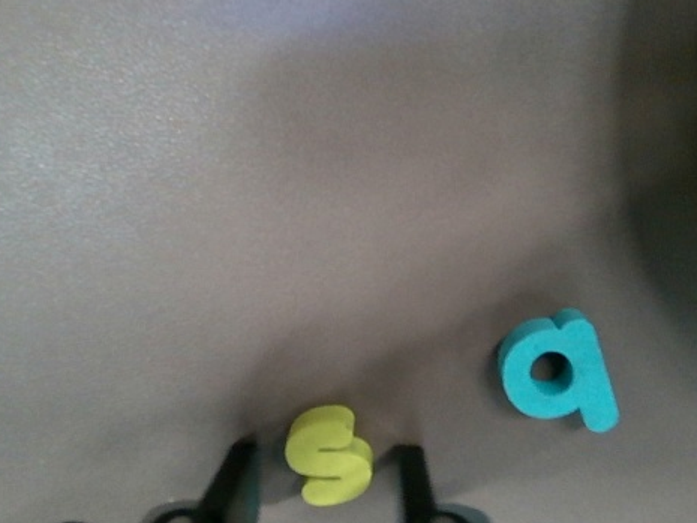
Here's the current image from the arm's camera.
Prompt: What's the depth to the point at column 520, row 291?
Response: approximately 14.1 cm

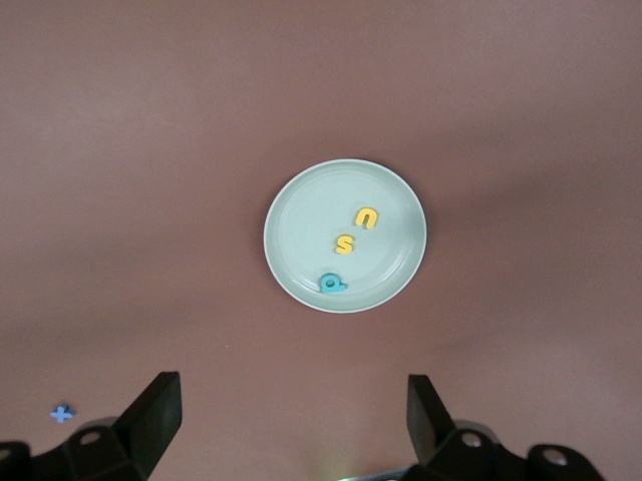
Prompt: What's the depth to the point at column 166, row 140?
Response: approximately 44.8 cm

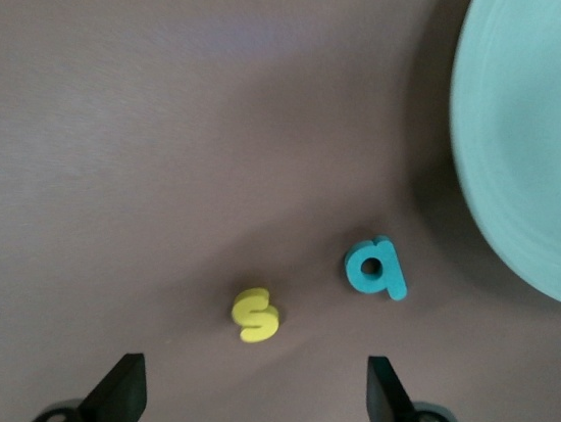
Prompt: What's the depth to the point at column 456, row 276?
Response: approximately 19.2 cm

